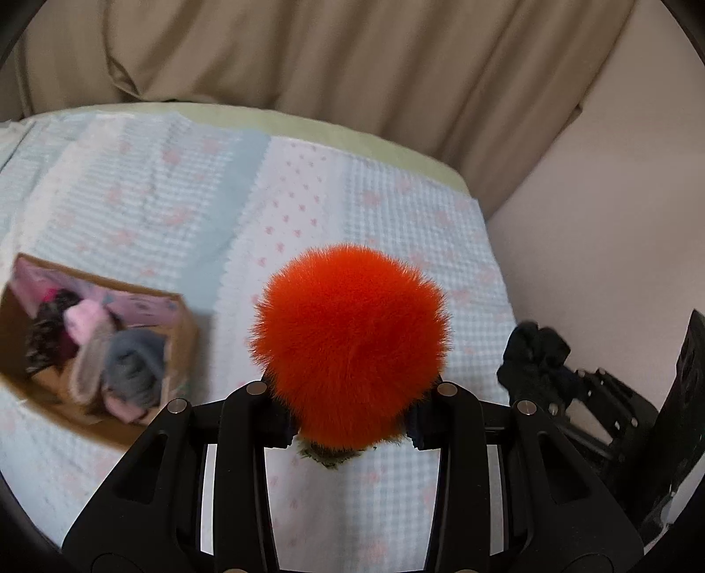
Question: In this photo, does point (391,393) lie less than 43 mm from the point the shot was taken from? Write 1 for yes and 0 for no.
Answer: 0

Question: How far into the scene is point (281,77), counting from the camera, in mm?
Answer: 582 mm

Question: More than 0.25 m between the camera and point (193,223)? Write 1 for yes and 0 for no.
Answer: 1

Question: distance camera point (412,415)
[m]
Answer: 0.076 m

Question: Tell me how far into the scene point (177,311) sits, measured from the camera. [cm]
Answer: 22.6 cm

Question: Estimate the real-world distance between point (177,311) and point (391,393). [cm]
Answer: 23.8 cm

